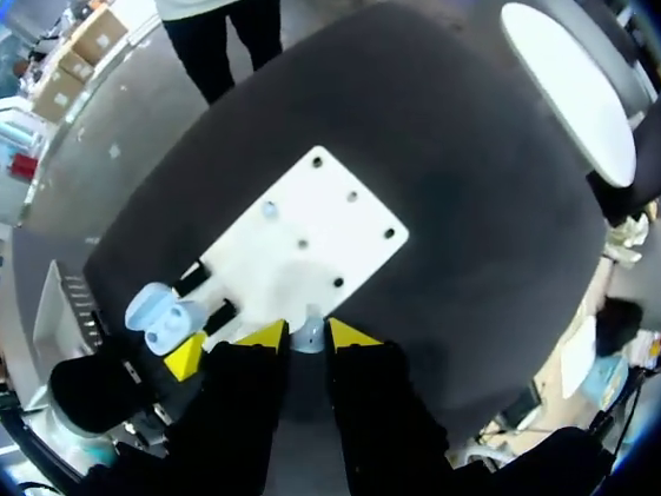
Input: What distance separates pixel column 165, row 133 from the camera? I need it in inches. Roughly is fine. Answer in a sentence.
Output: By my estimate, pixel column 165, row 133 is 44in from the camera.
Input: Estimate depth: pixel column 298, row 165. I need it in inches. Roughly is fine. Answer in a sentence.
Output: In camera coordinates, pixel column 298, row 165 has a depth of 12in.
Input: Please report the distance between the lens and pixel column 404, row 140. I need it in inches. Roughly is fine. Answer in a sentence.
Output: The range from the camera to pixel column 404, row 140 is 12in.
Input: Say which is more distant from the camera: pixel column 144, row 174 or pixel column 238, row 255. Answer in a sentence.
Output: Looking at pixel column 144, row 174 and pixel column 238, row 255, the one further back is pixel column 144, row 174.
